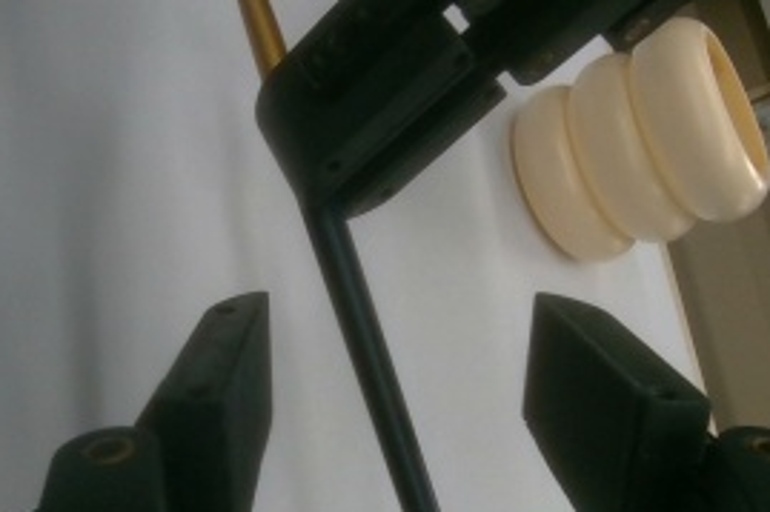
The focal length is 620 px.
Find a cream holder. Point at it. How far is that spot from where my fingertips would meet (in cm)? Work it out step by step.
Where the fingertips would meet: at (392, 333), depth ≈ 11.2 cm
Cream holder: at (639, 161), depth ≈ 28.5 cm
Ahead = object depth − fingertip depth = 28.5 − 11.2 = 17.3 cm
Right of the fingertips ≈ 12.8 cm
Down from the fingertips ≈ -6.9 cm
Distance = √(ahead² + right² + down²) = √(17.3² + 12.8² + (-6.9)²) = 22.6 cm
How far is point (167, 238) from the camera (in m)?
0.168
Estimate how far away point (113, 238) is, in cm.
15.7
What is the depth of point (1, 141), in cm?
14.3
